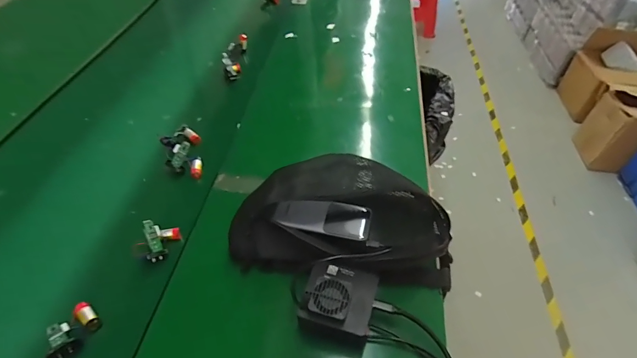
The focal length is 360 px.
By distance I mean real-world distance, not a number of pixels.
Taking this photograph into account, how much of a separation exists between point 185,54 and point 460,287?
1.18 metres

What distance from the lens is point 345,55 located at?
1197 mm

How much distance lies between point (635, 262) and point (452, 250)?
23.95 inches

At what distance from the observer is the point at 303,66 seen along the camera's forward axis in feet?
3.91

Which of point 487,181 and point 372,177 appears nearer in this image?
point 372,177

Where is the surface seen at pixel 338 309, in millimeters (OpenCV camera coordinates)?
(21, 137, 375)

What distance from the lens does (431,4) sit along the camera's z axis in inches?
92.72

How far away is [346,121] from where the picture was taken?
1.28 metres

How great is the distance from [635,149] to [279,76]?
1.48 meters

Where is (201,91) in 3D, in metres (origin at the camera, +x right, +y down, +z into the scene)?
(-0.250, -0.187, 0.767)

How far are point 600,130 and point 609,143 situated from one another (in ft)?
0.33

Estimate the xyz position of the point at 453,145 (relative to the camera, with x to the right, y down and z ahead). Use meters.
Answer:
(0.648, -0.159, 1.711)

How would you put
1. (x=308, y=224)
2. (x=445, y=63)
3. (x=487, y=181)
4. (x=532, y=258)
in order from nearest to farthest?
1. (x=308, y=224)
2. (x=532, y=258)
3. (x=487, y=181)
4. (x=445, y=63)

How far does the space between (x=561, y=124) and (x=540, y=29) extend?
2.241ft

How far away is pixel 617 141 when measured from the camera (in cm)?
146.4

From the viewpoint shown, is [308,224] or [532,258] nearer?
[308,224]

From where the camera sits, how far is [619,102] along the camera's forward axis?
4.948 feet

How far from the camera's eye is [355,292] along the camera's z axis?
397 mm

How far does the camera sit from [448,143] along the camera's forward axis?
5.664 ft

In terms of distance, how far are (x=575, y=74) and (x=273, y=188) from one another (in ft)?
6.65

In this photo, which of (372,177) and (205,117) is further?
(205,117)

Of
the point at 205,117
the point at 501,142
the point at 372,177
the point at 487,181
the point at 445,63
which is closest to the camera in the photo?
the point at 372,177

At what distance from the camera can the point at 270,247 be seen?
0.46 metres
